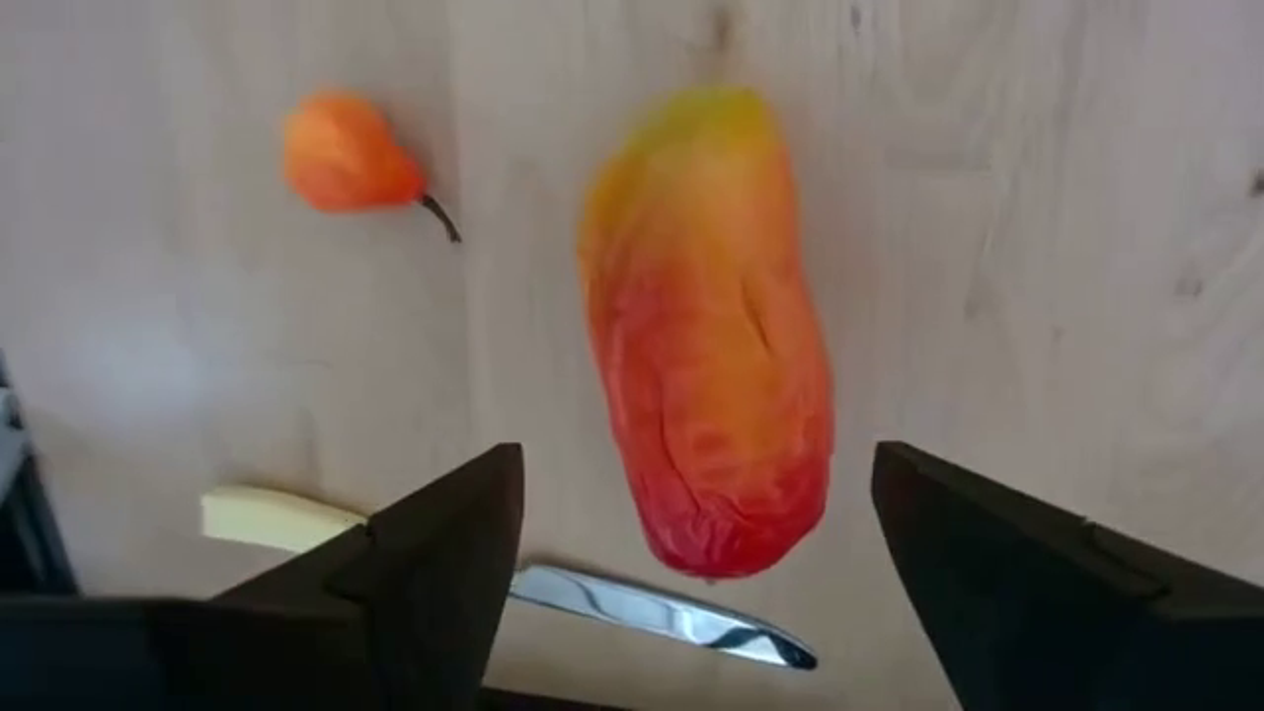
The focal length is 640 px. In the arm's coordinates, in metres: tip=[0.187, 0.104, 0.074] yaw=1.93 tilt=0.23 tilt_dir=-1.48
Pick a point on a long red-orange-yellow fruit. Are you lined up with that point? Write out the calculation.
Long red-orange-yellow fruit: pixel (706, 324)
Spot straight below the gripper: (712, 408)
Gap right in the picture ≈ -0.003 m
Gap up in the picture ≈ 0.017 m
Picture right, in the arm's axes = (cos(yaw), sin(yaw)) = (cos(1.93), sin(1.93)) = (-0.352, 0.936)
Picture up, in the arm's axes = (-sin(yaw), cos(yaw)) = (-0.936, -0.352)
Move = gap right * picture right + gap up * picture up = -0.003 * (-0.352, 0.936) + 0.017 * (-0.936, -0.352) = (-0.015, -0.009) m
Goal = tip + move = (0.187, 0.104) + (-0.015, -0.009) = (0.172, 0.095) m
Length of the move = sqrt((-0.015)^2 + (-0.009)^2) = 0.017 m
Lined up (within 0.02 m)? 0.017 < 0.02, so yes
